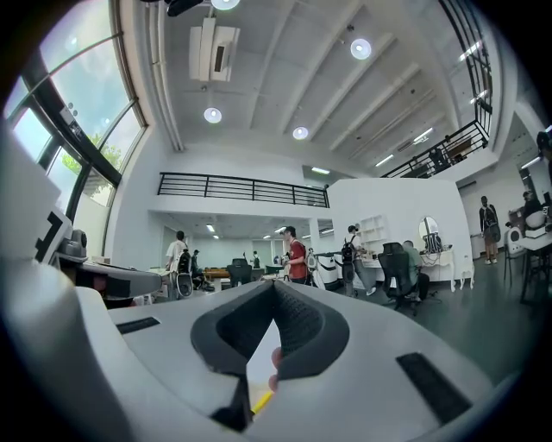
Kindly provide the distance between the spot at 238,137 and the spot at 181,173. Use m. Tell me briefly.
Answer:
Just about 2.39 m.
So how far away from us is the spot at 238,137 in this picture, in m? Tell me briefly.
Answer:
Maybe 4.25 m.
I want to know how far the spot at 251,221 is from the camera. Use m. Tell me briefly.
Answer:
About 4.50 m.
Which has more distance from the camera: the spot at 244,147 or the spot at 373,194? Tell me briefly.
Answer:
The spot at 244,147 is farther.
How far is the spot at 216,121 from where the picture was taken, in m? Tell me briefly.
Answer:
2.94 m or so.
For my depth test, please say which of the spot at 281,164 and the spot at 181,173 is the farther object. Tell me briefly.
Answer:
The spot at 281,164 is the more distant one.
